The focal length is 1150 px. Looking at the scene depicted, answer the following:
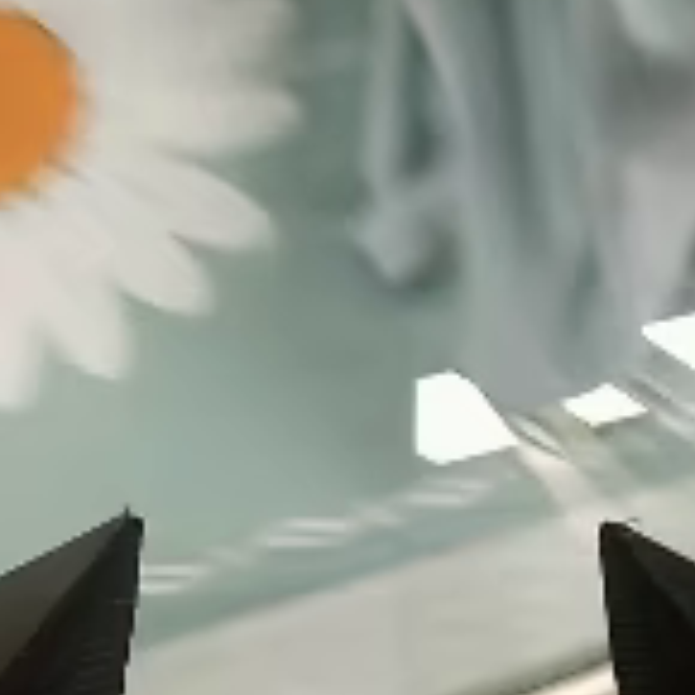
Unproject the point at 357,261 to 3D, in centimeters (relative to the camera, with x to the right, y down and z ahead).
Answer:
(0.2, -1.8, 24.4)

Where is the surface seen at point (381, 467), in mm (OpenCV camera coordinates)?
(8, 28, 270)

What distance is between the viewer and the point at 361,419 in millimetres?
262

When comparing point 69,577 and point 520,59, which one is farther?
point 520,59

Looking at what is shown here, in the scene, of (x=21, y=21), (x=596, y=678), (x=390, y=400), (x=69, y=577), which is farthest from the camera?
(x=596, y=678)

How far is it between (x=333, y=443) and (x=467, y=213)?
6.0 centimetres

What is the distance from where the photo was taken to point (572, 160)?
255 millimetres

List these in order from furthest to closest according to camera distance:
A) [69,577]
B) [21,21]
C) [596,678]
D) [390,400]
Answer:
[596,678] → [390,400] → [21,21] → [69,577]

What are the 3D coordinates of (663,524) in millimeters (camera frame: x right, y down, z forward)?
(87, 49, 312)

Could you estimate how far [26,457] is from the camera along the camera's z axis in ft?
0.781

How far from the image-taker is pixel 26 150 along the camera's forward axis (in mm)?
213

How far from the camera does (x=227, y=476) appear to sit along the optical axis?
25.7cm

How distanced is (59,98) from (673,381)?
6.53 inches

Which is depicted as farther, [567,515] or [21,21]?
[567,515]

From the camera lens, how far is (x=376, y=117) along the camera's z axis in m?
0.235

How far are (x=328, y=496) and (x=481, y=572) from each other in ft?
0.177

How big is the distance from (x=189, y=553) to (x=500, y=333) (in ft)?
0.287

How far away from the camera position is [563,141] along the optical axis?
0.253 m

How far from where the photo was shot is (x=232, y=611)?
27.5 centimetres

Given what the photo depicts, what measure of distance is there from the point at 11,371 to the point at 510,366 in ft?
0.367

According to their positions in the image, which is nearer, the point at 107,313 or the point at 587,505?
the point at 107,313

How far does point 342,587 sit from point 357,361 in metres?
0.064

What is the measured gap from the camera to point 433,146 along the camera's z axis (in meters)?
0.242
